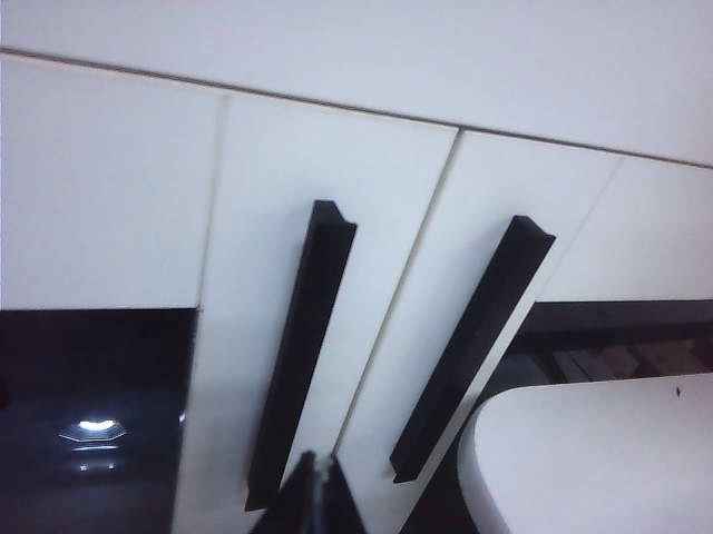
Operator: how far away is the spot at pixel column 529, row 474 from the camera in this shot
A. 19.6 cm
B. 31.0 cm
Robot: A
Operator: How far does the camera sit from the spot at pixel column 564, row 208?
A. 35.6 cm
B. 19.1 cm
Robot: B
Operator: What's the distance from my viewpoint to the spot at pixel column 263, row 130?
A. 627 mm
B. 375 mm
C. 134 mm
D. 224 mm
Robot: C
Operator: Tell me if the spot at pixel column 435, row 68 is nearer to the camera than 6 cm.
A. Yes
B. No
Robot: B
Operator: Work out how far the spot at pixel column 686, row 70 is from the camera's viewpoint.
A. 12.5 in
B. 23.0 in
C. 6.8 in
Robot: C
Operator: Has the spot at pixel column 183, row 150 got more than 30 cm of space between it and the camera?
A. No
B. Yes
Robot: A
